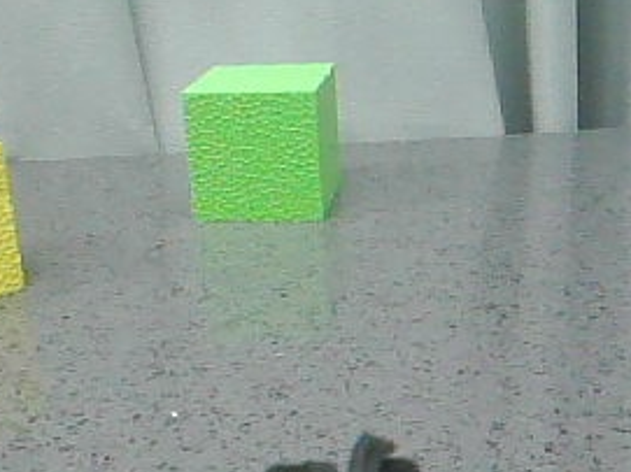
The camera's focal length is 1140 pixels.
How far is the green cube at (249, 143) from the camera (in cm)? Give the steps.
Actual size: about 6.9 cm
Edges: (189, 146), (337, 140)
Size in pixels = sqrt((337 - 189)^2 + (146 - 140)^2) = 148 px
Distance from the camera = focal length * actual size / size in pixels = 1140 * 6.9 / 148 = 53.1 cm
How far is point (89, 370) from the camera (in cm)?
37.8
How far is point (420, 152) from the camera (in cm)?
62.0
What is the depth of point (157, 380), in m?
0.368
